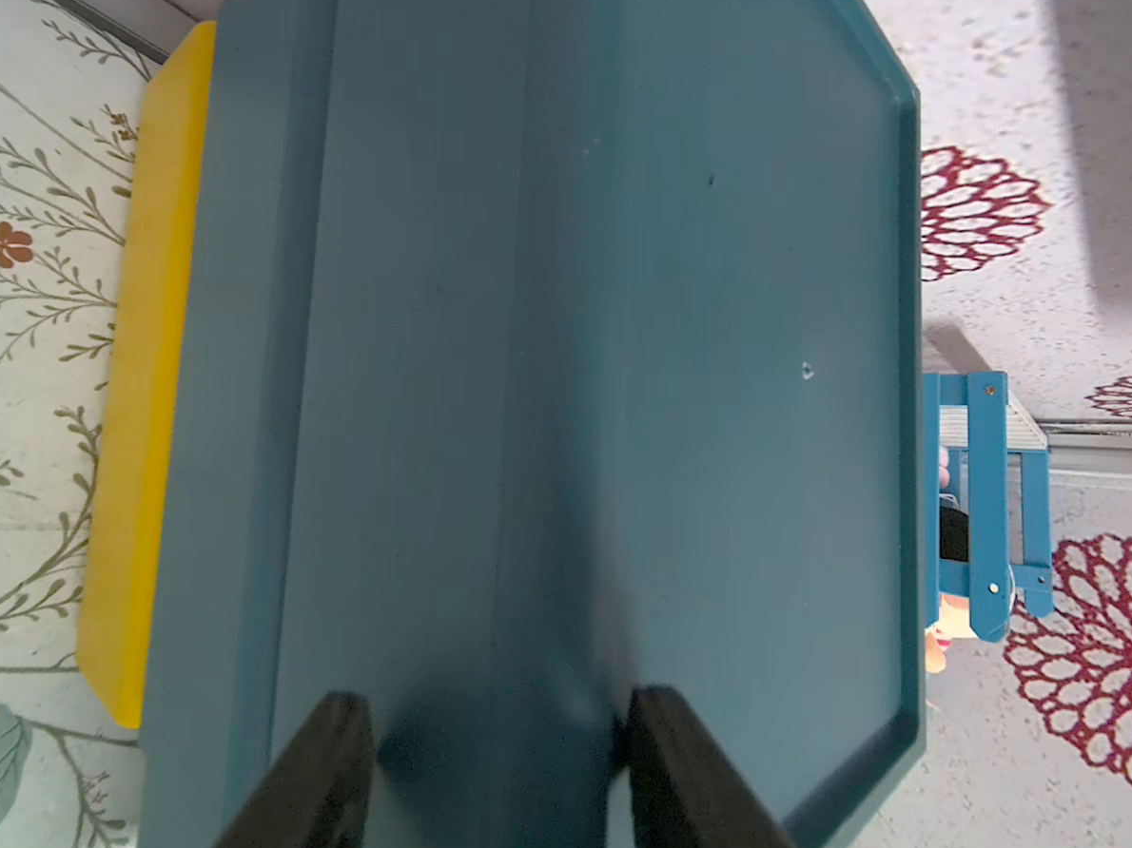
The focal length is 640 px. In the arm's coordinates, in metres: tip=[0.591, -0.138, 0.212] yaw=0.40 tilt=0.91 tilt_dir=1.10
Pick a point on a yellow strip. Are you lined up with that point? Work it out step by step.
Yellow strip: pixel (130, 393)
Spot straight below the gripper: (515, 722)
Offset right in the image ~ -0.014 m
Offset up in the image ~ 0.048 m
Image right, in the arm's axes = (cos(yaw), sin(yaw)) = (cos(0.40), sin(0.40)) = (0.921, 0.389)
Image up, in the arm's axes = (-sin(yaw), cos(yaw)) = (-0.389, 0.921)
Move = offset right * image right + offset up * image up = -0.014 * (0.921, 0.389) + 0.048 * (-0.389, 0.921) = (-0.032, 0.039) m
Target = tip + move = (0.591, -0.138) + (-0.032, 0.039) = (0.559, -0.099) m
Length of the move = sqrt((-0.032)**2 + 0.039**2) = 0.050 m
Lined up (within 0.02 m)? 0.050 >= 0.02, so no
